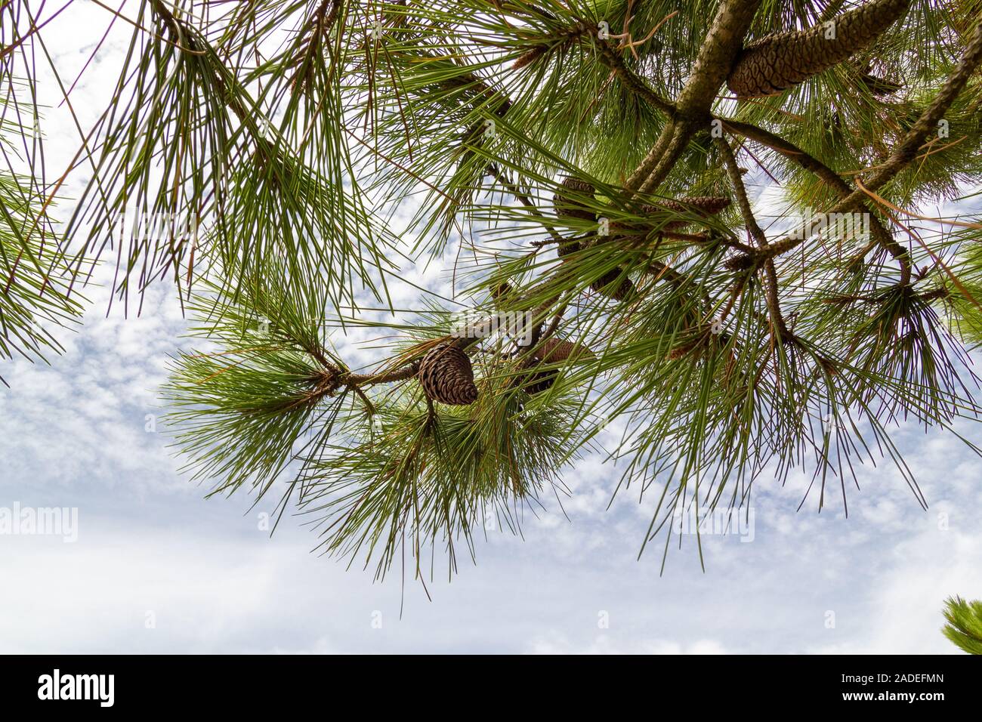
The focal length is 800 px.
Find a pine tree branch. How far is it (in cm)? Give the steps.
Position in the image: (757, 238)
Endpoints: (724, 137), (786, 340)
Span in pixels = √((786 − 724)² + (340 − 137)²) = 212 px
Physical span ≈ 19.6 cm
Distance from the camera = focal length × physical span ÷ span in pixels = 800 × 19.6 ÷ 212 = 74.0 cm
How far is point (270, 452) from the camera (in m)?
1.08
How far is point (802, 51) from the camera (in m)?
0.69
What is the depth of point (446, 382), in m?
0.93
